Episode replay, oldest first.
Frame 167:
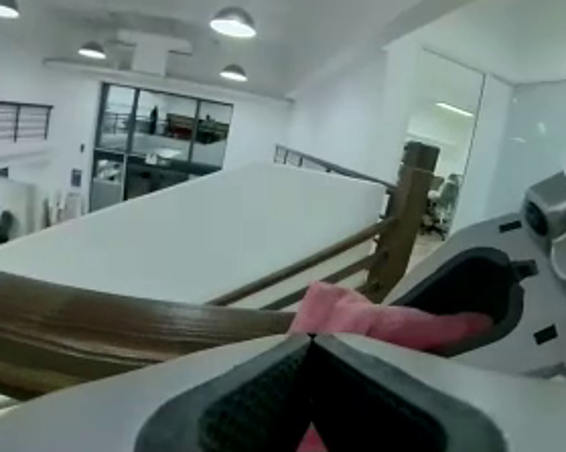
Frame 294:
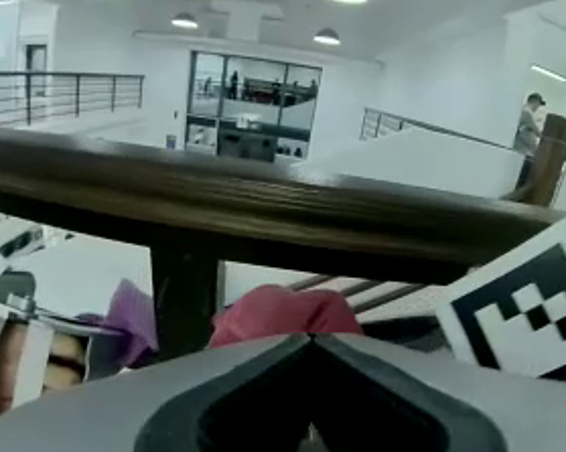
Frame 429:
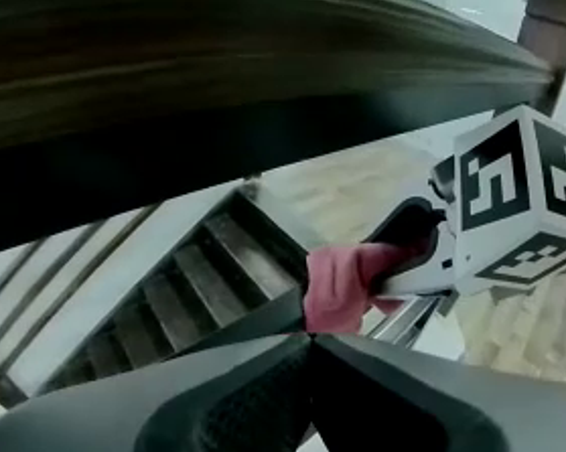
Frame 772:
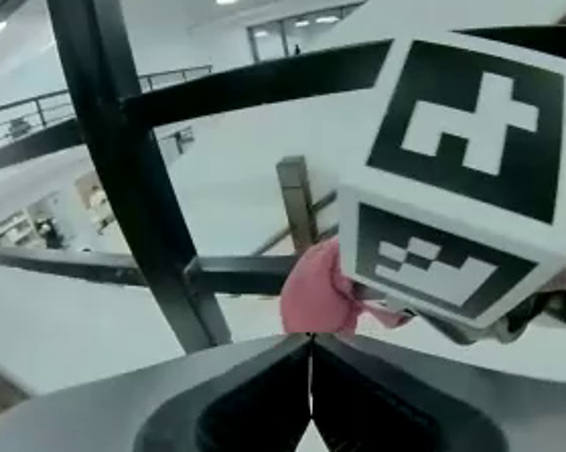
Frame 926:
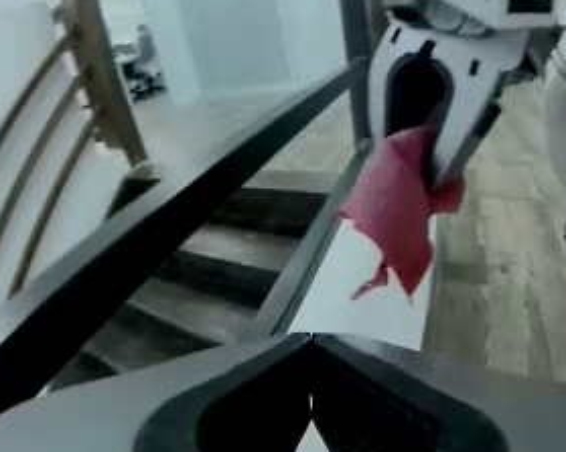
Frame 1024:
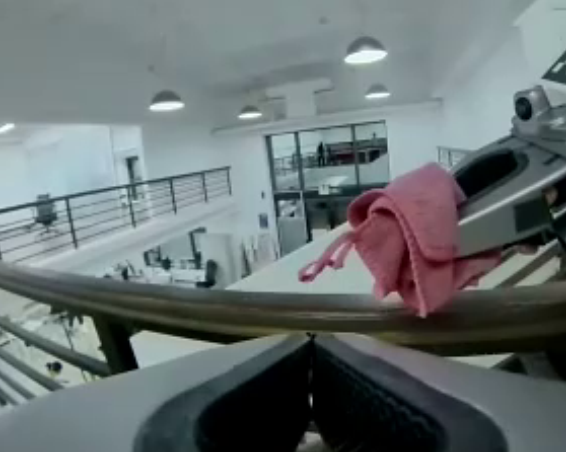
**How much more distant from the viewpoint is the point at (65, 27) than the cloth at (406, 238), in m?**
By about 3.56 meters.

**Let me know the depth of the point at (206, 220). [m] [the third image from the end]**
Close to 2.39 meters.

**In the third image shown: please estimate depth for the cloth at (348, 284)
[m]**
Maybe 0.27 meters.

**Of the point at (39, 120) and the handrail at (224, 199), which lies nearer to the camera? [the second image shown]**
Looks like the handrail at (224, 199).

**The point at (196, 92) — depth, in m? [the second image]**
Looks like 7.98 meters.

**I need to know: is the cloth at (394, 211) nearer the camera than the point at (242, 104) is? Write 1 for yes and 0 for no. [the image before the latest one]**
1

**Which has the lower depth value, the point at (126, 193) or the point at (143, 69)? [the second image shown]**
Going with the point at (126, 193).

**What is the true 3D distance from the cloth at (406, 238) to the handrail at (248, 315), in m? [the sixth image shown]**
0.33 meters or so.

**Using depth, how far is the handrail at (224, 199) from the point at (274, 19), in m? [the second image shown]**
About 7.11 meters, straight-line.

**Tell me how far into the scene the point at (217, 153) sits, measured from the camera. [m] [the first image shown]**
8.02 meters or so.

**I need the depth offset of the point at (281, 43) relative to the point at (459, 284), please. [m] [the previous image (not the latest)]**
Around 2.18 meters deeper.

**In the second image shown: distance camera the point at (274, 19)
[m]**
Roughly 5.78 meters from the viewpoint.

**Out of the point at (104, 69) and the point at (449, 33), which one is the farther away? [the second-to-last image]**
It's the point at (104, 69).

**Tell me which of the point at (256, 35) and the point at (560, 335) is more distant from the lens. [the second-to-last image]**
My answer is the point at (256, 35).

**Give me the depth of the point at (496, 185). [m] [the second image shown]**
That's 1.79 meters.

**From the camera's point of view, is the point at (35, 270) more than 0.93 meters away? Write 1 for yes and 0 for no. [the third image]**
1

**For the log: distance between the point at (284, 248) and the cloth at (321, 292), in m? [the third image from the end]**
It's about 2.03 meters.

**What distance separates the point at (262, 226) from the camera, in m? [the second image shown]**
It's 0.24 meters away.

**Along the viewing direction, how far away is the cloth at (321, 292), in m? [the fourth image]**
Around 0.24 meters.

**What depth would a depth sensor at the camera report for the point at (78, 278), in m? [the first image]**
The depth is 1.79 meters.

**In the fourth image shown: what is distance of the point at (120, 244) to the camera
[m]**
Looks like 2.88 meters.

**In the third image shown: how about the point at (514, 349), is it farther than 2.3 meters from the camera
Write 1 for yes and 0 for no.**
0

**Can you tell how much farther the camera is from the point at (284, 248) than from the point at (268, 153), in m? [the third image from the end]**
Around 0.32 meters, I think.

